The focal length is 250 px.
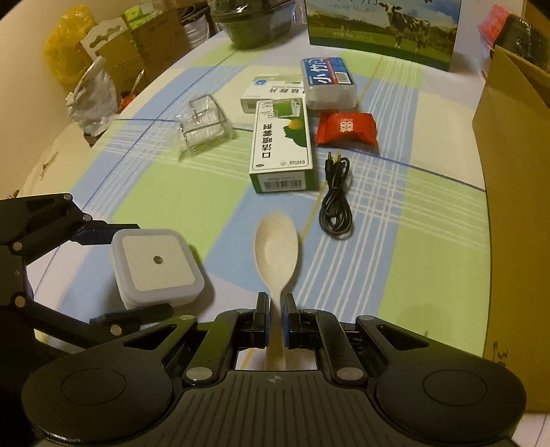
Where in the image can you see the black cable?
(335, 203)

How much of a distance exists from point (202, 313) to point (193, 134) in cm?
21.2

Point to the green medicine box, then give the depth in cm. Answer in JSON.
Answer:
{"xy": [282, 144], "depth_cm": 22.9}

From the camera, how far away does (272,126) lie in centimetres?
24.4

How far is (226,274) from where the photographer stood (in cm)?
20.8

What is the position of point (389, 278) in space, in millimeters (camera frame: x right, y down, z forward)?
(89, 32, 185)

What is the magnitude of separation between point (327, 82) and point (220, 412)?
0.916ft

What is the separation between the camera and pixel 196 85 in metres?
0.380

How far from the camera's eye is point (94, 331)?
0.109 m

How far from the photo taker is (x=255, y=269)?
0.206 m

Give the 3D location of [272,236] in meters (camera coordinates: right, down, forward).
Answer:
(-0.002, -0.001, 0.184)

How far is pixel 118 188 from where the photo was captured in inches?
11.25

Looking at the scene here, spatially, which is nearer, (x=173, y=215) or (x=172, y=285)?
(x=172, y=285)

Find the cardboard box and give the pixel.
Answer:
(516, 206)

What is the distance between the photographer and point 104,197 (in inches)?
11.12

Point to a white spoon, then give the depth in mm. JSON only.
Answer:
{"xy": [276, 249], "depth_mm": 180}

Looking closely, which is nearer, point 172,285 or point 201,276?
point 172,285

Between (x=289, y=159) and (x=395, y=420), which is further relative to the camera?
(x=289, y=159)

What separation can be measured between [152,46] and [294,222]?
1.185m

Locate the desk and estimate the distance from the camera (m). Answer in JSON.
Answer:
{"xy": [430, 248], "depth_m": 0.191}

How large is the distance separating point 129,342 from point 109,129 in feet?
1.518

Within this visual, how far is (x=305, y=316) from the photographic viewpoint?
10.6 cm
